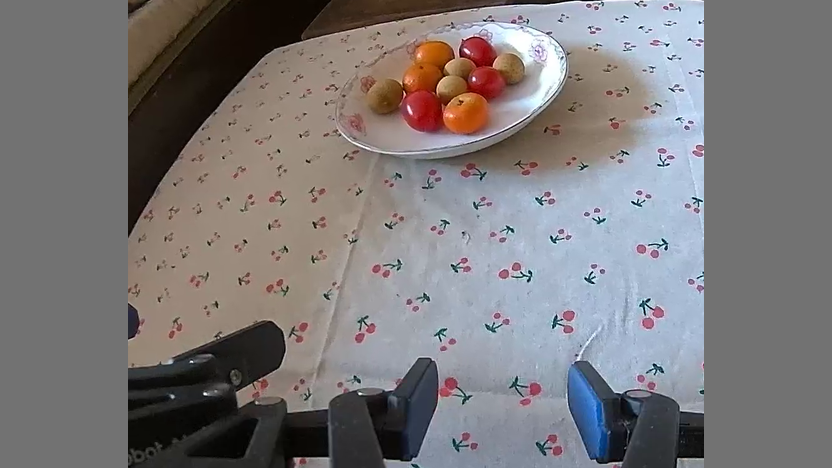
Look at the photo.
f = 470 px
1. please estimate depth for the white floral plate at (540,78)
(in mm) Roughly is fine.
Depth: 342 mm.
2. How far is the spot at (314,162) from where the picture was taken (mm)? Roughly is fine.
Close to 376 mm.
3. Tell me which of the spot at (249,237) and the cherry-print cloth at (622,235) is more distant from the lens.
The spot at (249,237) is farther.
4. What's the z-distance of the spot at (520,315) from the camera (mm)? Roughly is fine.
Roughly 240 mm from the viewpoint.
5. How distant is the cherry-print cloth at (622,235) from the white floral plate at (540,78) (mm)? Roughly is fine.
Looks like 157 mm.
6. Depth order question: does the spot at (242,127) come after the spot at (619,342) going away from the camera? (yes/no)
Yes.
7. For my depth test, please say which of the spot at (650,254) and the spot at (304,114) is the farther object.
I'd go with the spot at (304,114).
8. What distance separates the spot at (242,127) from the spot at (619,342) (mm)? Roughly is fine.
Just about 405 mm.
